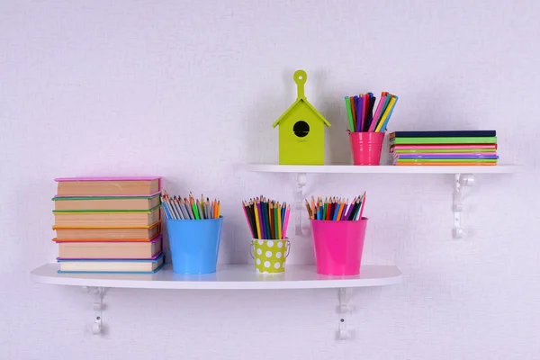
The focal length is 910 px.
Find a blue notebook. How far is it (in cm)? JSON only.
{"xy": [112, 265], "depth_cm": 177.5}
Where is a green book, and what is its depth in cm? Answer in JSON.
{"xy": [444, 140], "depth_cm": 174.0}
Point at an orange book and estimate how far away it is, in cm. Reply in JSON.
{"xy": [108, 232], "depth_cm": 177.5}
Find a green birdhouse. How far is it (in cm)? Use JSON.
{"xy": [301, 130], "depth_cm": 177.7}
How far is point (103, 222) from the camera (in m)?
1.774
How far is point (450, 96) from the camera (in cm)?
185.3
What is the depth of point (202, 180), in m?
1.869
